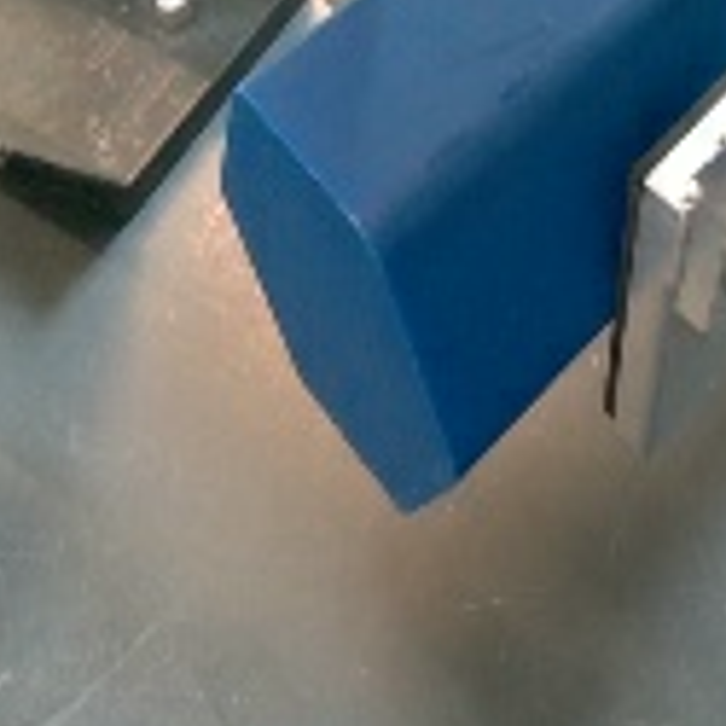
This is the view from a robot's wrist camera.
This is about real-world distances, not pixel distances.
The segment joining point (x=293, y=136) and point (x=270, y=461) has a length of 10.0 cm.
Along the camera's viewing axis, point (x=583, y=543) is 18.1 cm out.
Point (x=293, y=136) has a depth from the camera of 10.8 cm.
